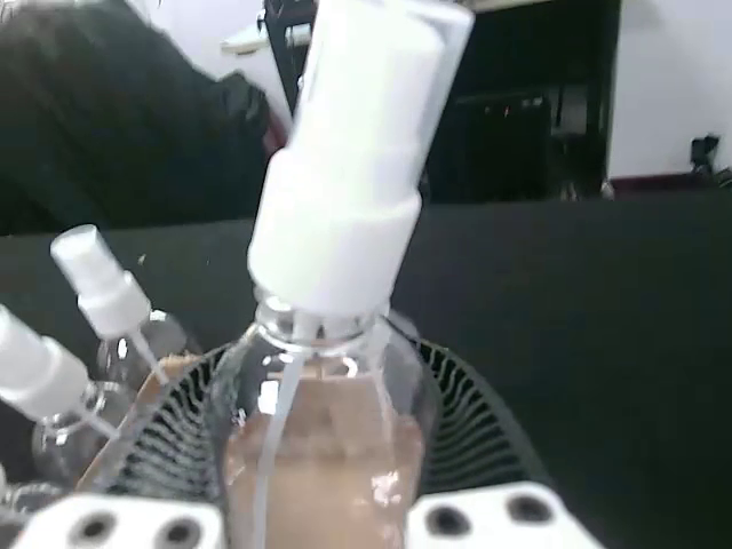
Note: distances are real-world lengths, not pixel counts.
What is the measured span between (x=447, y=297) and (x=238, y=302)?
15.6 cm

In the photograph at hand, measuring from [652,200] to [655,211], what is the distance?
1.3 centimetres

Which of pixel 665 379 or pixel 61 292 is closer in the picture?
pixel 665 379

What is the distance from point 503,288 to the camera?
1.083 feet

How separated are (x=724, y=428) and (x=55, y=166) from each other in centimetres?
79.1

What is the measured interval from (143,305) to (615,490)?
206mm

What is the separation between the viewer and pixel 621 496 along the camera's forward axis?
0.696 feet

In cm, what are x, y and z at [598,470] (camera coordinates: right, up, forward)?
(10.3, -8.6, 22.3)

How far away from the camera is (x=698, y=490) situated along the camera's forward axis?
0.206 m

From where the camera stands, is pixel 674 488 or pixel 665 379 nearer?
pixel 674 488

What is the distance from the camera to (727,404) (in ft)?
0.760

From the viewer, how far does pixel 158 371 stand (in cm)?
21.2

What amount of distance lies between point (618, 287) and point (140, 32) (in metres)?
0.764

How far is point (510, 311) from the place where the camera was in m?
0.311

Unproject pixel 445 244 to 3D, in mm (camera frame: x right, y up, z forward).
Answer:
(64, 19, 385)

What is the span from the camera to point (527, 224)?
378mm

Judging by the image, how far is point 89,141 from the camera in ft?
2.411

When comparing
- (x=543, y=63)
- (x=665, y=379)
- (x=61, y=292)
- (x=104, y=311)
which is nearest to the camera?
(x=104, y=311)

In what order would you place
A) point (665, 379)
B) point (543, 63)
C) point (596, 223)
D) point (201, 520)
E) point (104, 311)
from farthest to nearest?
point (543, 63)
point (596, 223)
point (665, 379)
point (104, 311)
point (201, 520)

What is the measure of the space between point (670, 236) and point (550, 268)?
77 mm

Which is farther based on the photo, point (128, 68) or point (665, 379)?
point (128, 68)

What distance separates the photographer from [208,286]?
0.415 meters

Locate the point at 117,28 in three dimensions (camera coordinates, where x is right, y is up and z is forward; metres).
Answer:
(-0.348, 0.346, 0.746)
